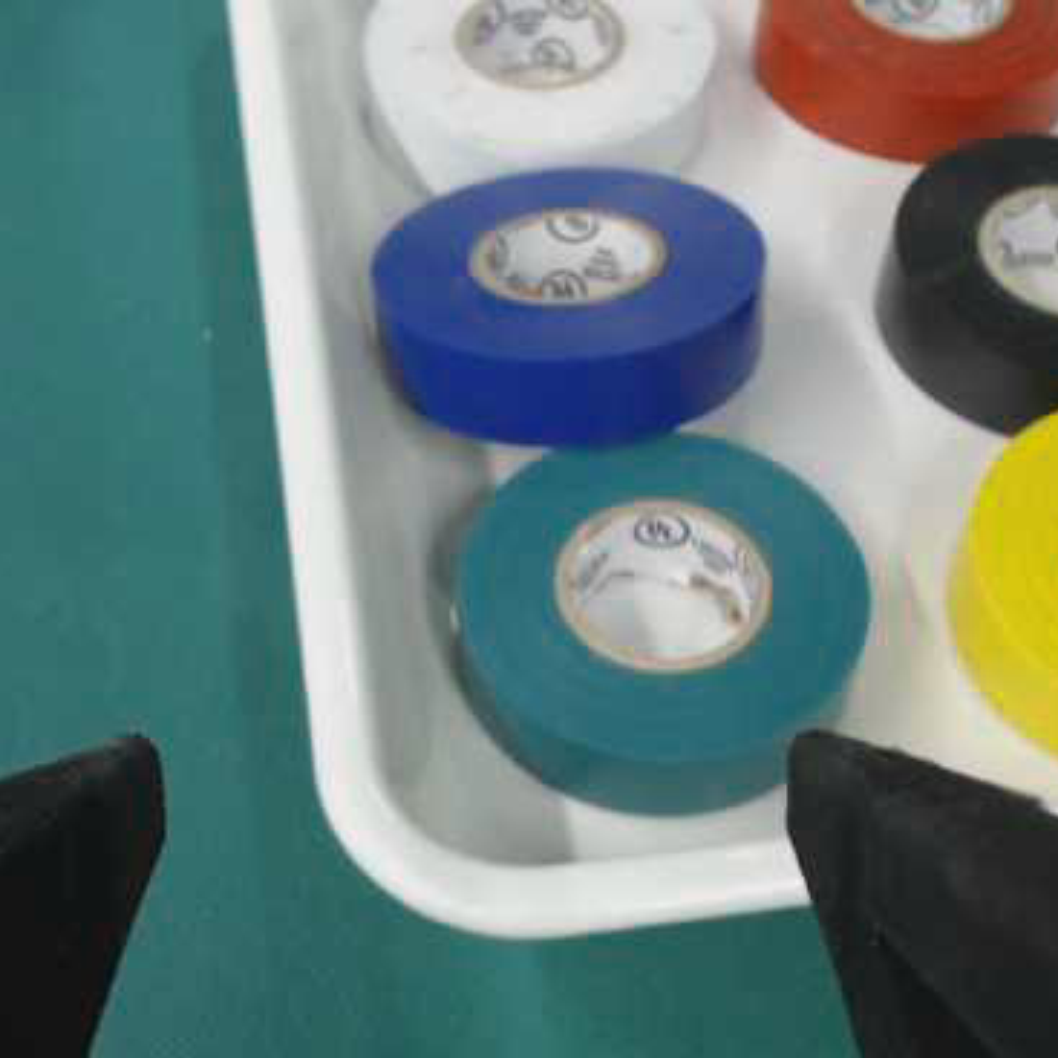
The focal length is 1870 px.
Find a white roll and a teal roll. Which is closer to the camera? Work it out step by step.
White roll: at (491, 87), depth ≈ 39.5 cm
Teal roll: at (664, 603), depth ≈ 34.2 cm
Depths: 34.2 < 39.5
Closer: teal roll
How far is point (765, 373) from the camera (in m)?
0.38
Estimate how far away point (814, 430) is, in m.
0.37
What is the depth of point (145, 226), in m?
0.40
